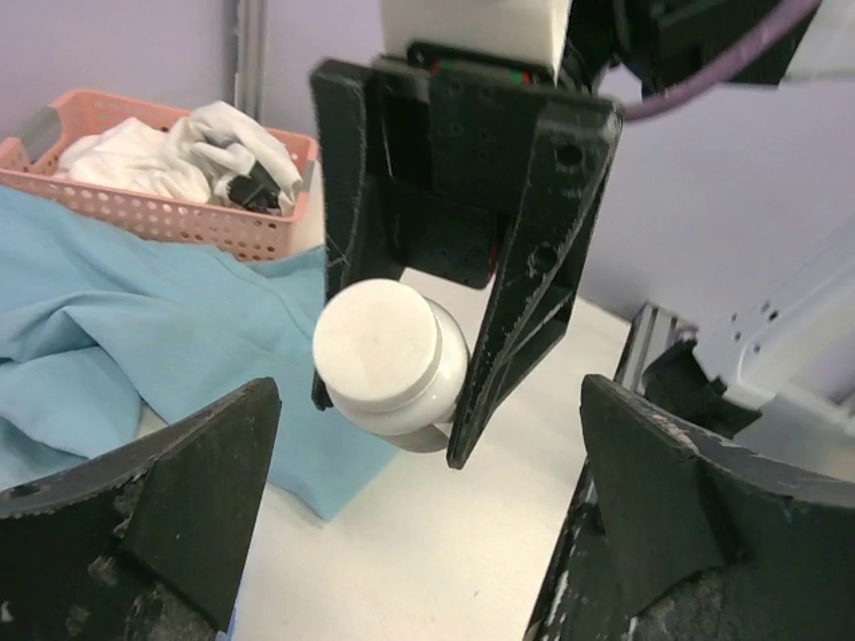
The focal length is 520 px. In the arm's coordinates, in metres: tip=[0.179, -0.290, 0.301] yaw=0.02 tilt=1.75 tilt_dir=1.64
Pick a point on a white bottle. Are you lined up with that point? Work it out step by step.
White bottle: pixel (390, 350)
Where the gripper would land if lowered straight down: (425, 390)
Error right in the image ~ -0.012 m
Error up in the image ~ 0.008 m
Image right, in the arm's axes = (cos(yaw), sin(yaw)) = (cos(0.02), sin(0.02)) = (1.000, 0.020)
Image up, in the arm's axes = (-sin(yaw), cos(yaw)) = (-0.020, 1.000)
Move = error right * image right + error up * image up = -0.012 * (1.000, 0.020) + 0.008 * (-0.020, 1.000) = (-0.012, 0.008) m
New position = tip + move = (0.179, -0.290) + (-0.012, 0.008) = (0.167, -0.282) m
Length of the move = sqrt((-0.012)**2 + 0.008**2) = 0.014 m
Lined up (within 0.02 m)? 0.014 < 0.02, so yes
